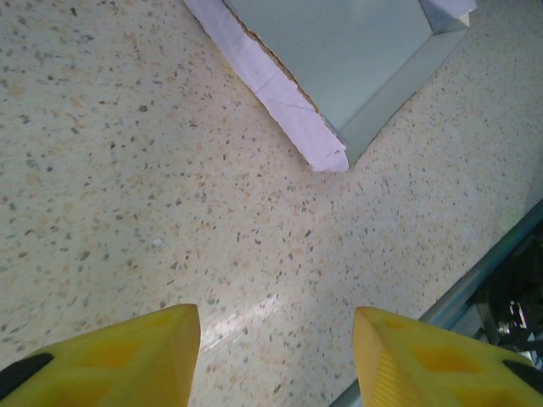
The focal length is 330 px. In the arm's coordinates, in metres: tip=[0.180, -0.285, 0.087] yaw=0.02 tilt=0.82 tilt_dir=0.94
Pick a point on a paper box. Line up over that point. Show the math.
Paper box: pixel (333, 67)
Where the gripper would land: (189, 295)
Error right in the image ≈ 0.089 m
Error up in the image ≈ 0.143 m
Image right, in the arm's axes = (cos(yaw), sin(yaw)) = (cos(0.02), sin(0.02)) = (1.000, 0.020)
Image up, in the arm's axes = (-sin(yaw), cos(yaw)) = (-0.020, 1.000)
Move = error right · image right + error up · image up = 0.089 · (1.000, 0.020) + 0.143 · (-0.020, 1.000) = (0.086, 0.145) m
Goal = tip + move = (0.180, -0.285) + (0.086, 0.145) = (0.266, -0.140) m
Distance to move = √(0.086² + 0.145²) = 0.169 m
Lined up before moving (within 0.02 m)? 0.169 ≥ 0.02, so no
